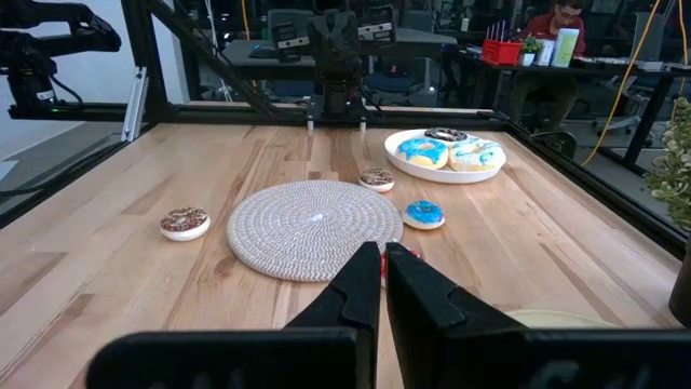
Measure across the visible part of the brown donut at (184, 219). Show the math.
Physical span ≈ 4.6 cm
Opposite edges: (161, 222), (207, 216)
Apparent span = √((207 - 161)² + (222 - 216)²) = 46 px
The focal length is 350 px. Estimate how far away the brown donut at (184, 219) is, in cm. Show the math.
Distance = focal length · physical span / apparent span = 350 · 4.6 / 46 = 35.0 cm
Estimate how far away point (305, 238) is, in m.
0.367
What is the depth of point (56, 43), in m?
0.725
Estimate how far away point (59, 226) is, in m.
0.381
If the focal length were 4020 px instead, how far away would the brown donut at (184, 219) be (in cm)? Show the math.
Distance = focal length · physical span / apparent span = 4020 · 4.6 / 46 = 402.0 cm
